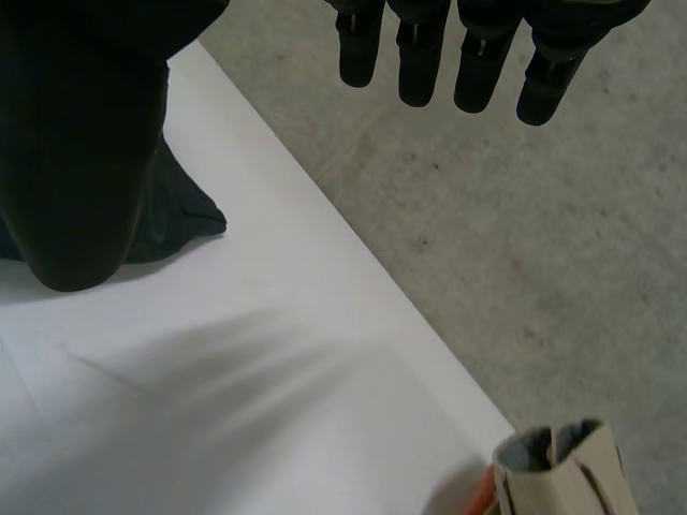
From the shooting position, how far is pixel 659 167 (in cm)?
52.8

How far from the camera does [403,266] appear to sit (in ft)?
2.217

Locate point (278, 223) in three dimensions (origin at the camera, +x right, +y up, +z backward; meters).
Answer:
(-0.072, 0.035, -0.496)

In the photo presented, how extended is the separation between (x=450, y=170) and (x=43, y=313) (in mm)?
554

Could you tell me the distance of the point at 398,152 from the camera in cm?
67.1

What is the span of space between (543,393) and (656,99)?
1.356ft

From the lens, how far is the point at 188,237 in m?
0.336

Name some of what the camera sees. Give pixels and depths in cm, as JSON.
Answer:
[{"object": "black garment", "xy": [184, 215], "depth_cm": 34.0}]

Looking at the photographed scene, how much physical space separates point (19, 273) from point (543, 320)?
1.947ft

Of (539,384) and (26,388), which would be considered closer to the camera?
(26,388)

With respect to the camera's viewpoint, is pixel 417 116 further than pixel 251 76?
No

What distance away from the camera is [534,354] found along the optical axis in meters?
0.598

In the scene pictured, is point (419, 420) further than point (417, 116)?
No

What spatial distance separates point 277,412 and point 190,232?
157 mm

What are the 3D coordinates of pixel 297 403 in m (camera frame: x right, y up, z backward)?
(-0.030, -0.107, -0.302)

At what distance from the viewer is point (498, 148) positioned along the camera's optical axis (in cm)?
60.8

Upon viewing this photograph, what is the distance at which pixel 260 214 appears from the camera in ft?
1.557

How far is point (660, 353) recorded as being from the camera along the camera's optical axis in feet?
1.755
